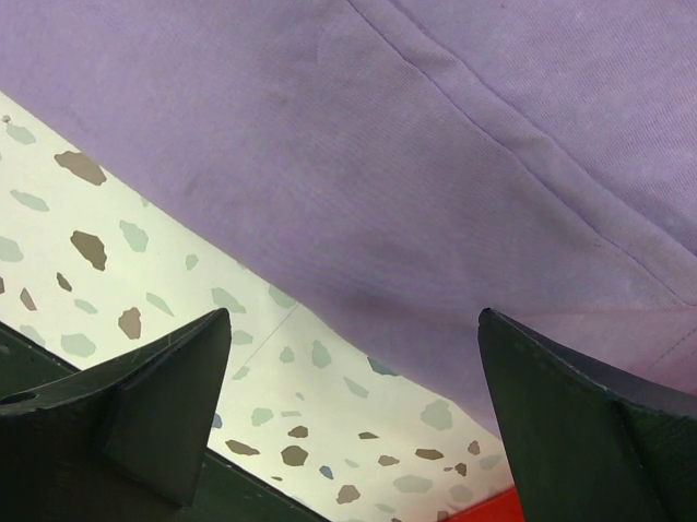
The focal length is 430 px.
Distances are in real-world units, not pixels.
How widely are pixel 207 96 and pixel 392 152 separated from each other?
6.6 centimetres

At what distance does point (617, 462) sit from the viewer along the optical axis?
0.225 ft

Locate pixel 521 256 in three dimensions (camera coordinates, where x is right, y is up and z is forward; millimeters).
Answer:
(63, 2, 154)

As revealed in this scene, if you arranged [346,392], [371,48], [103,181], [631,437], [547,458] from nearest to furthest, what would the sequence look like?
[631,437] < [547,458] < [371,48] < [103,181] < [346,392]

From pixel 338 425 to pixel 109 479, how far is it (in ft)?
0.49

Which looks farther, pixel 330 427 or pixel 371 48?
pixel 330 427

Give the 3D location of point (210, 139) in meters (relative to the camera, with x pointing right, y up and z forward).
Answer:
(-0.049, 0.043, 0.155)

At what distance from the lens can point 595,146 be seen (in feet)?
0.43

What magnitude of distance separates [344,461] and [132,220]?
16.1cm

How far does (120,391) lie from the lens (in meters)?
0.08

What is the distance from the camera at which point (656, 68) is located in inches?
4.68

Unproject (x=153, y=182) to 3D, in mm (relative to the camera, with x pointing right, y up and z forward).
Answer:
(-76, 30, 168)

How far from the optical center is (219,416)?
0.756ft

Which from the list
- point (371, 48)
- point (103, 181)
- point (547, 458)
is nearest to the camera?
point (547, 458)

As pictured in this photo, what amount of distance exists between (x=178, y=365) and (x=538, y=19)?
13.4cm

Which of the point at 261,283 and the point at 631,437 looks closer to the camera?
the point at 631,437

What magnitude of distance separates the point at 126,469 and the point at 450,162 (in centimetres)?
12.2

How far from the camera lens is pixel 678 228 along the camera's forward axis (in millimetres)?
138

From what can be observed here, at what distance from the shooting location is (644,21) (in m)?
0.11

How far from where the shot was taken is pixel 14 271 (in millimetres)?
205

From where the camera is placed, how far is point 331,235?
6.47 inches

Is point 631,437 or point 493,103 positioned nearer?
point 631,437

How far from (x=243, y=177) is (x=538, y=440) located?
126 mm
